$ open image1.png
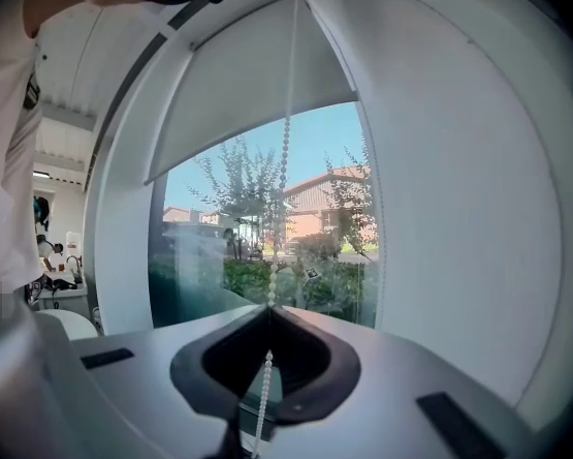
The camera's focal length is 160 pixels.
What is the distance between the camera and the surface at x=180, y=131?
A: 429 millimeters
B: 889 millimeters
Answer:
A
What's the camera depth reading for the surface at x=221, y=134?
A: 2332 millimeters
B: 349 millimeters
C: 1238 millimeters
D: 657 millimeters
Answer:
B
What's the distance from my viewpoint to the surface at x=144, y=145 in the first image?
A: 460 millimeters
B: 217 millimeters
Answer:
A
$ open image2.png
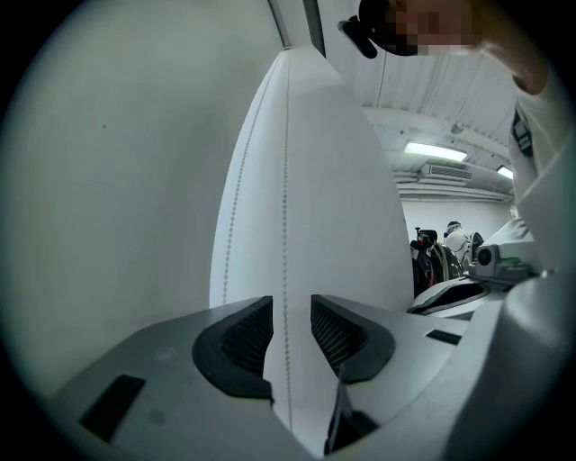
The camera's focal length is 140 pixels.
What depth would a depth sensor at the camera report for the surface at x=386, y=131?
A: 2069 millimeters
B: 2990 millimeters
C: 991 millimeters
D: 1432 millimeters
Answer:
D
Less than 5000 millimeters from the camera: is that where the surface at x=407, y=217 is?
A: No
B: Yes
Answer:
B
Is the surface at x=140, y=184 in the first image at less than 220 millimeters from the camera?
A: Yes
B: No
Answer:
B
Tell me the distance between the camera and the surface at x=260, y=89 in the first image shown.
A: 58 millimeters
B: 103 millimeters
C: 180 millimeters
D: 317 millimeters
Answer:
D
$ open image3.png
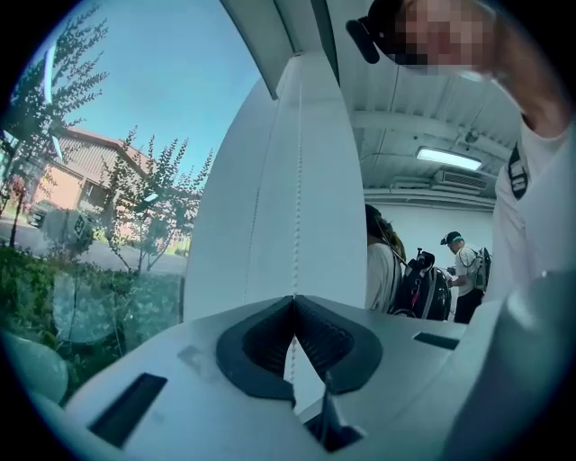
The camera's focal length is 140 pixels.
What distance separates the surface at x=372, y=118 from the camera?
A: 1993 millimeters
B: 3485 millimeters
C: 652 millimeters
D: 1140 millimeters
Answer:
D
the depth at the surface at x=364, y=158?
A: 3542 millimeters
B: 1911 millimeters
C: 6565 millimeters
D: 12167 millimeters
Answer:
B
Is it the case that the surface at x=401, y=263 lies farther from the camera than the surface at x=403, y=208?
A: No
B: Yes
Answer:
A
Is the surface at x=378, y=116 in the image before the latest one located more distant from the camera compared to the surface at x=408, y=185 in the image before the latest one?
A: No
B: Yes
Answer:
A
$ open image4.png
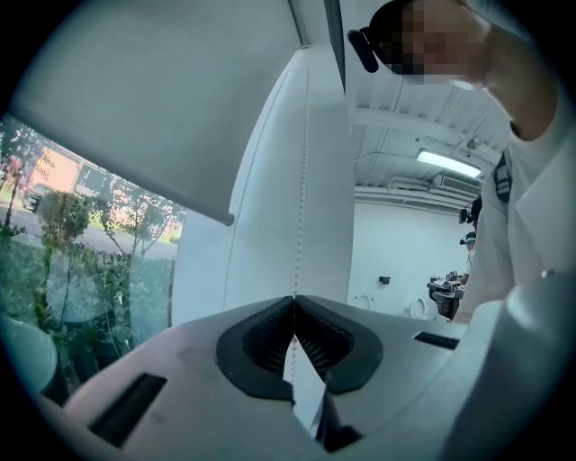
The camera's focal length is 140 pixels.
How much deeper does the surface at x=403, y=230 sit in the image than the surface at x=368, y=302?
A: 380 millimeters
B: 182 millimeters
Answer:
A
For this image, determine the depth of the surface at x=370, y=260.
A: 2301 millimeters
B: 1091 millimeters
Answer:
A
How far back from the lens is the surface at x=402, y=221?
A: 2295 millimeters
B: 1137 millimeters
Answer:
A
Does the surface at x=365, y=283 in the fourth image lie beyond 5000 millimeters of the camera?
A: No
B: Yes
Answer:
A
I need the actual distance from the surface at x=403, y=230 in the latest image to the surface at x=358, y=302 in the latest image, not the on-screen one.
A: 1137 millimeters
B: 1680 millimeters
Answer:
B
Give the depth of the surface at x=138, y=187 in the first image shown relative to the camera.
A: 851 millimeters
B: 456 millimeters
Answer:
B
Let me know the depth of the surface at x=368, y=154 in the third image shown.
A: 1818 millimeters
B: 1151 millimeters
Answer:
A
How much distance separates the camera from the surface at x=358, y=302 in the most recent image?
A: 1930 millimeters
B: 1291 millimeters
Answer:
A
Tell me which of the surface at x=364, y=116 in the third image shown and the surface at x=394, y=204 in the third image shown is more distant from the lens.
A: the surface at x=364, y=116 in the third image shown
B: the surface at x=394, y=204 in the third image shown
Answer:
B
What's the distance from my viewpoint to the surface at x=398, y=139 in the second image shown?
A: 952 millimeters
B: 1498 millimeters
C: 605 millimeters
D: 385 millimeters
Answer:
B
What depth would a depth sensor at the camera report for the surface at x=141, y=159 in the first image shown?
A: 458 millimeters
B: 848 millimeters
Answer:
A
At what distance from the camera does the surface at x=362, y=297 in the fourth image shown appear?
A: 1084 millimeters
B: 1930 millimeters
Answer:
B
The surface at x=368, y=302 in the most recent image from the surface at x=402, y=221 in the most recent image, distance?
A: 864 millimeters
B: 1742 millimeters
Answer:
B
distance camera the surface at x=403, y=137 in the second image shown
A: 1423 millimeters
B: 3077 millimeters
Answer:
A
